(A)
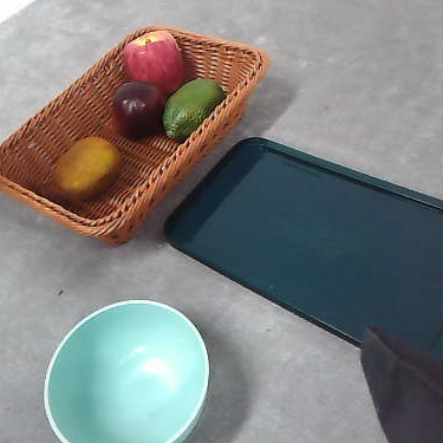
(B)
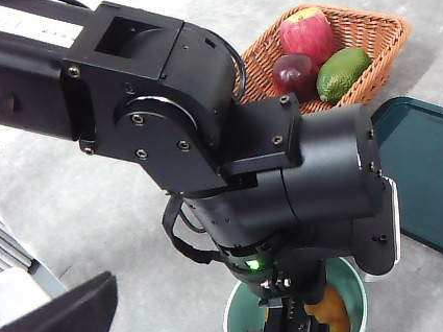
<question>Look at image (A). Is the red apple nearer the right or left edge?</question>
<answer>left</answer>
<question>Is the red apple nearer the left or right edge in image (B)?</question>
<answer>right</answer>
